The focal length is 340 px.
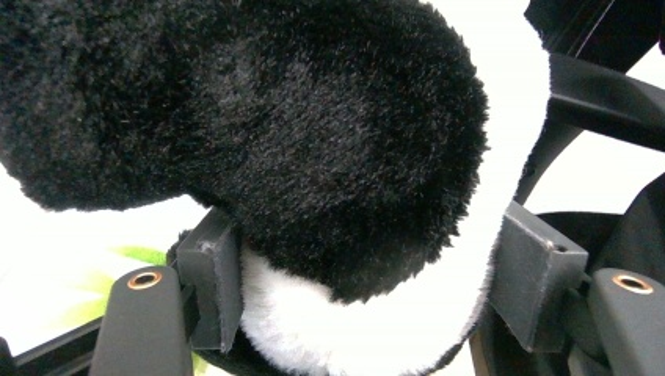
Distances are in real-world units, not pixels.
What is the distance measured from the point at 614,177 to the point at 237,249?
1.476 metres

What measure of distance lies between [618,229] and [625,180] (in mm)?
1144

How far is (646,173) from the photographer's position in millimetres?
1185

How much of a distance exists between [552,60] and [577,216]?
0.188 m

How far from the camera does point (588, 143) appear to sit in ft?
4.110

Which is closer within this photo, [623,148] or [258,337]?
[258,337]

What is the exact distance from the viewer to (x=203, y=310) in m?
0.071

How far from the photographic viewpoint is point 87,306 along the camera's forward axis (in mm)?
239

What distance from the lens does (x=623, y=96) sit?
1.138 ft

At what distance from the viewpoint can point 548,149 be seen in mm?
416

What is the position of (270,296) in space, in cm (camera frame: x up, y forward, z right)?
(-3.3, 10.3, -1.9)

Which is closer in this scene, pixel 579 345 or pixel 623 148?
pixel 579 345

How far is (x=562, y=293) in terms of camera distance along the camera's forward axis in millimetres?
68

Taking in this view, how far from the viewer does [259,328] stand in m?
0.091

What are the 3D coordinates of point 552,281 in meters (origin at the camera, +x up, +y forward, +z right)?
(-0.018, 0.067, 0.044)

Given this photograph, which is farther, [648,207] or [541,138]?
[541,138]

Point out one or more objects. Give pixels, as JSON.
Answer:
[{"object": "plush toy", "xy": [314, 118]}]

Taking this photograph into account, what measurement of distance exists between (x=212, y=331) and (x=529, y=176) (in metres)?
0.490
